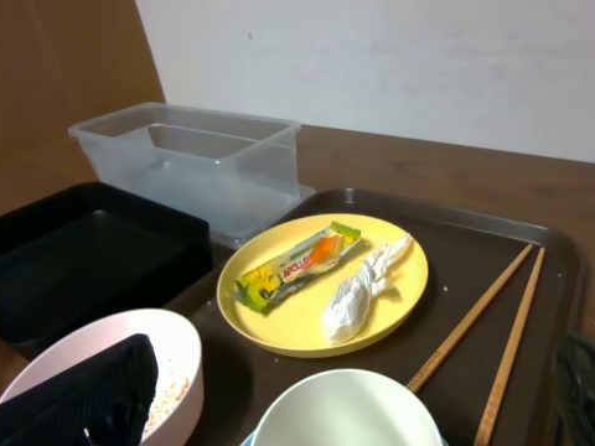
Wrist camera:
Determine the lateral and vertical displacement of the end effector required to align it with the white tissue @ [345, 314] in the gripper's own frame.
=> 0.2 centimetres left, 11.4 centimetres down
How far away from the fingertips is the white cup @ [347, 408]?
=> approximately 13.8 centimetres
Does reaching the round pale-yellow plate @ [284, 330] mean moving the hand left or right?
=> left
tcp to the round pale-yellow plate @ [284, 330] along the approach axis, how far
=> approximately 18.6 centimetres
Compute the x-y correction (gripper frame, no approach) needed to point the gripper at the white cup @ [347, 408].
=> 0.1 centimetres right, 11.0 centimetres down
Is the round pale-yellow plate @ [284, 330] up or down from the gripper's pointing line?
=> down
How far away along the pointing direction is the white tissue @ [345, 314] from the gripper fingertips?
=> approximately 17.0 centimetres
